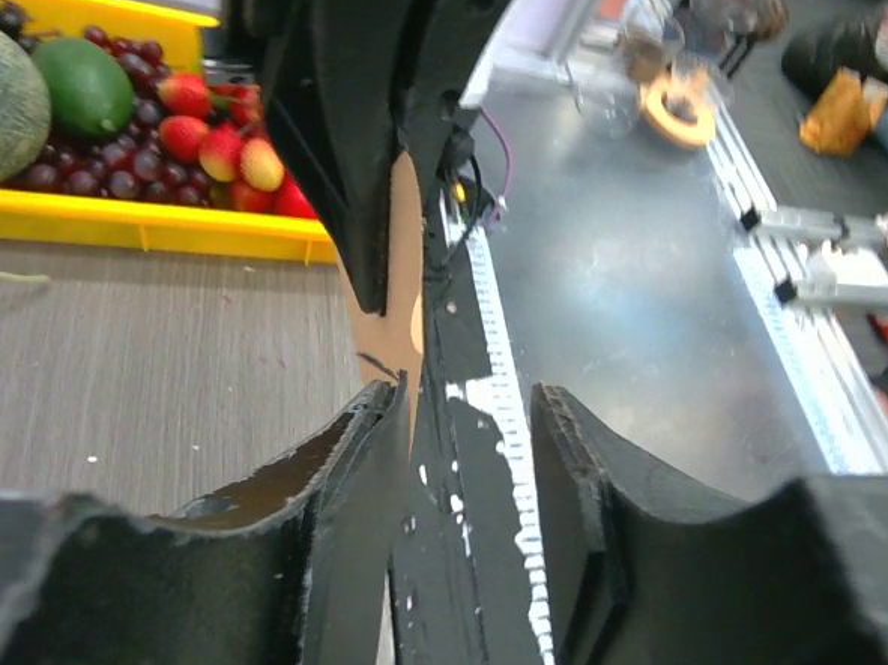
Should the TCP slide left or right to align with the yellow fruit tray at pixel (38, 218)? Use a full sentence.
With respect to the fingers, the yellow fruit tray is located on the left.
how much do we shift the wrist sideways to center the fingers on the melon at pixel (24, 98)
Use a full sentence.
The left-right offset of the melon at pixel (24, 98) with respect to the end effector is 29.3 cm to the left.
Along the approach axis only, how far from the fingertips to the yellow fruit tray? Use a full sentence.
Depth-wise, along the approach, the yellow fruit tray lies in front of the fingers by 24.6 cm.
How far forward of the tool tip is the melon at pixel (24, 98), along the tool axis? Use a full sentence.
Along the tool axis, the melon at pixel (24, 98) sits beyond the tool tip by 27.8 cm.
